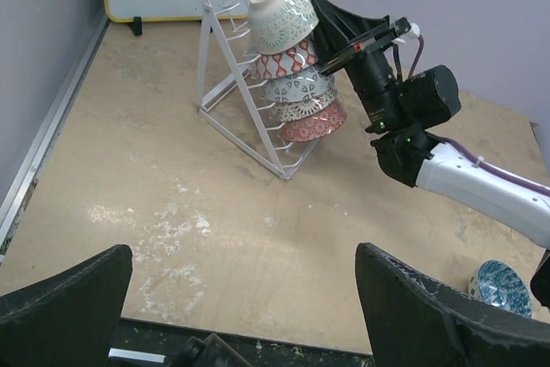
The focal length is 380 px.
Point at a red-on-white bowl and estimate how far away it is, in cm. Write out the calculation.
Pixel: (320, 125)
Endpoints: (285, 139), (345, 110)
Span in pixels = √((345 - 285)² + (139 - 110)²) = 67 px
Real span ≈ 10.5 cm
Depth = focal length · real span / span in pixels = 380 · 10.5 / 67 = 59.6 cm
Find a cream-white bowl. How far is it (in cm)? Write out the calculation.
Pixel: (281, 14)
Endpoints: (248, 14), (314, 14)
Span in pixels = 314 - 248 = 66 px
Real span ≈ 8.9 cm
Depth = focal length · real span / span in pixels = 380 · 8.9 / 66 = 51.2 cm
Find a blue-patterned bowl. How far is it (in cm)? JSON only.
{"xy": [495, 283], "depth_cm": 68.3}
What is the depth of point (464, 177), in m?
0.490
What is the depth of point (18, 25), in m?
0.454
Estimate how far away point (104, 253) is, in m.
0.130
